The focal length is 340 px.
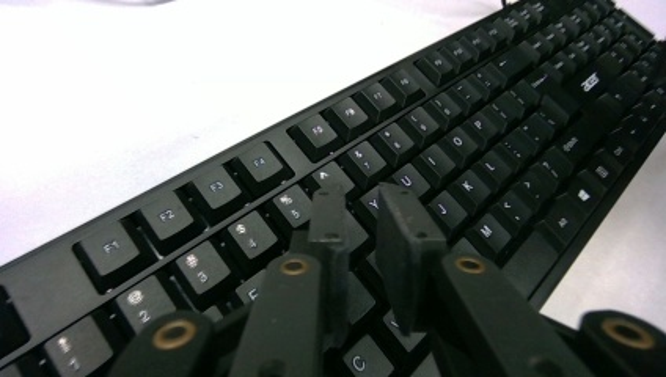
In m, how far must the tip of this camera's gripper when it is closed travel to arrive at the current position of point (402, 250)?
0.036

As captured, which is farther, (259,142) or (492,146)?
(492,146)

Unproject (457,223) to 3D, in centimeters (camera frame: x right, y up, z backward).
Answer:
(5.1, -1.4, -14.0)

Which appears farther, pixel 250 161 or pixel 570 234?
pixel 570 234

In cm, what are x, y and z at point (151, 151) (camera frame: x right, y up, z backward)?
(-7.9, 1.6, -14.8)

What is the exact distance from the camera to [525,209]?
152mm

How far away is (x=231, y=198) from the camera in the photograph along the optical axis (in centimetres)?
12.2

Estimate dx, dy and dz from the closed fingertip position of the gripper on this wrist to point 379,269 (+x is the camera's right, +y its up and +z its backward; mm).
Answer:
(6, -20, -3)

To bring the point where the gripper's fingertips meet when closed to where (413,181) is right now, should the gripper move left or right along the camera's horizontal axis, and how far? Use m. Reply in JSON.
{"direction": "right", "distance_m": 0.025}

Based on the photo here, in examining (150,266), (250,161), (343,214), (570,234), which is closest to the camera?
(343,214)

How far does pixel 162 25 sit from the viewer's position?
0.182 meters

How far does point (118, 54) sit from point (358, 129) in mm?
125

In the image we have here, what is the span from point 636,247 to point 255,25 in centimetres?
24.6

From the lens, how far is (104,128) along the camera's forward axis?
0.148 m

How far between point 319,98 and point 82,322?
0.454 ft

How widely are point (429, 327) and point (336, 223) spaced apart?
0.106ft

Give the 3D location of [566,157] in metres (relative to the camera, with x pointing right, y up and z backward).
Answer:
(0.120, 0.016, -0.174)

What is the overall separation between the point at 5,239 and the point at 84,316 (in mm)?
51

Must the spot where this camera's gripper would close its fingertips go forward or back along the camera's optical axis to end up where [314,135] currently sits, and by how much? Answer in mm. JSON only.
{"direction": "forward", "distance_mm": 29}

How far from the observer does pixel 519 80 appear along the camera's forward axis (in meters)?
0.201

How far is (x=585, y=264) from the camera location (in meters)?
0.171

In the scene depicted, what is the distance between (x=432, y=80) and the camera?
18.0 cm

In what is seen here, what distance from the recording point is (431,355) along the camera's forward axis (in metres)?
0.116

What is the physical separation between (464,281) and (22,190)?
6.21 inches

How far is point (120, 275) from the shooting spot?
0.105m

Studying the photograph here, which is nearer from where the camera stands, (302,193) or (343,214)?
(343,214)

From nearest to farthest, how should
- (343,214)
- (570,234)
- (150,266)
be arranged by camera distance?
(343,214) < (150,266) < (570,234)
